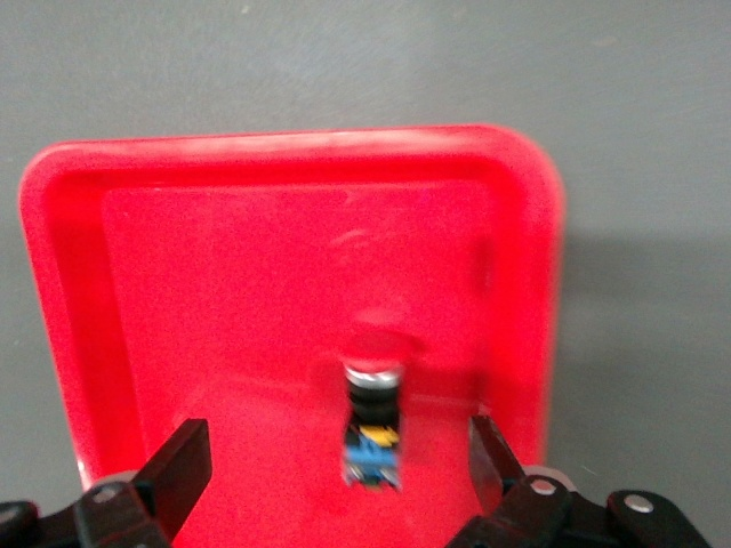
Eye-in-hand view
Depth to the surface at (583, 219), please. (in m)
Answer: Looks like 0.216 metres.
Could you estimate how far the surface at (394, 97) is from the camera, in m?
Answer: 0.213 metres or so.
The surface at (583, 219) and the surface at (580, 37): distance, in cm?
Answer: 8.2 centimetres or so.
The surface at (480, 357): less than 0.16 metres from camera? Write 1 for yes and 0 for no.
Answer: 0
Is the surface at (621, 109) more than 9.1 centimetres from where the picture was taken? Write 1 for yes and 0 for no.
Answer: 1
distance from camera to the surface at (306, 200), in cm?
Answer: Somewhere near 23.2 centimetres.
